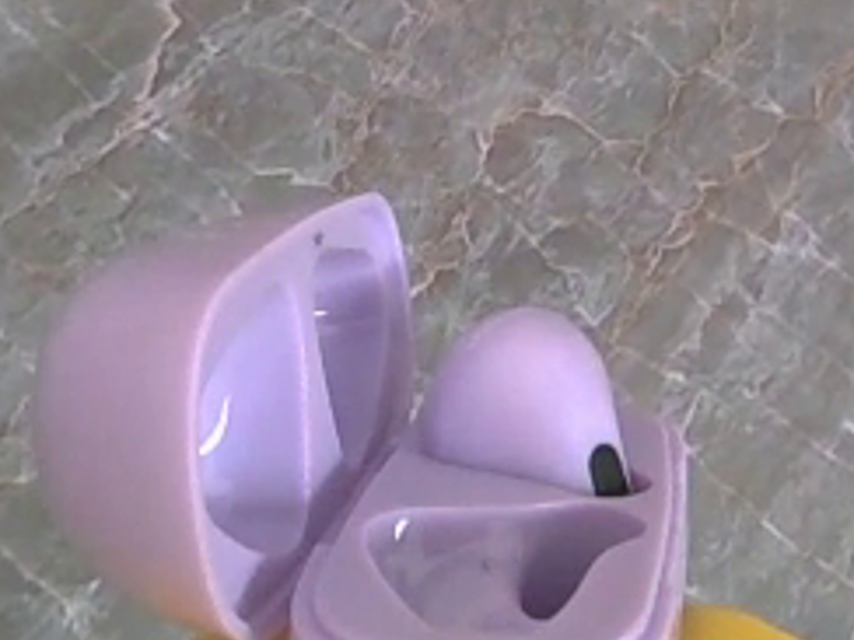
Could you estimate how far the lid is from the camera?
75 mm.
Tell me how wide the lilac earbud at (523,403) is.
11 mm.
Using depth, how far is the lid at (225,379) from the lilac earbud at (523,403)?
20 mm.
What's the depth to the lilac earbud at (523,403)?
86 mm.
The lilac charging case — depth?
76 mm.
